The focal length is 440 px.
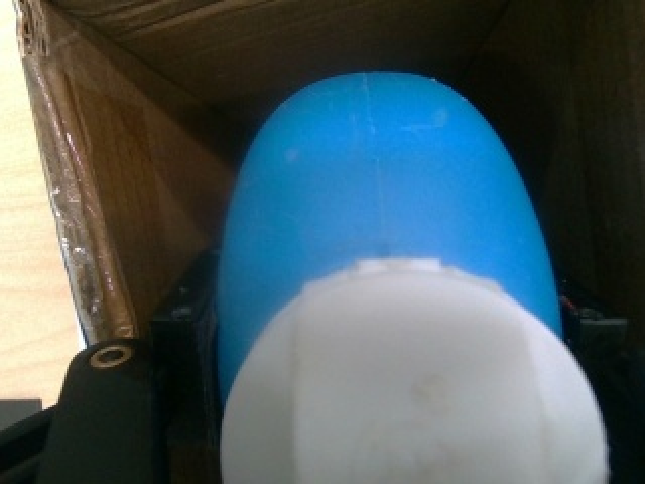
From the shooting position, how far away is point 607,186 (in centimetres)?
8.5

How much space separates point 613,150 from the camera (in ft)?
0.264

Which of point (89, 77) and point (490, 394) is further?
point (89, 77)

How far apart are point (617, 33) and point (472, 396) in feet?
0.215

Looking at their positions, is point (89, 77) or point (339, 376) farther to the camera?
point (89, 77)

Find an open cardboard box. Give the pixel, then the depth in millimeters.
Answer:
[99, 182], 79 millimeters

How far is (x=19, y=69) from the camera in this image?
26.9cm

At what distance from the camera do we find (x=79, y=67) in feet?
0.254

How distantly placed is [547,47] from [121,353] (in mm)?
98

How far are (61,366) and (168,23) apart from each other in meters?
0.264

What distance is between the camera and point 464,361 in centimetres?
5.4

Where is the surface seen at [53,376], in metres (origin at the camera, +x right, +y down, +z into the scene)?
(-0.172, 0.086, 0.277)

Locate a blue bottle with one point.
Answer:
[379, 202]

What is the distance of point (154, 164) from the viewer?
0.316ft

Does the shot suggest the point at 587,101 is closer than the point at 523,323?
No

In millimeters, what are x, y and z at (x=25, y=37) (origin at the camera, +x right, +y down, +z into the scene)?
(-48, -33, 70)

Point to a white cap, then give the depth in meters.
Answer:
[410, 386], 0.053 meters

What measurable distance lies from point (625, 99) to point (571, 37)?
0.86 inches

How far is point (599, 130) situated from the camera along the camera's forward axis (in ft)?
0.276

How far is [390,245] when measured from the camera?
66 mm
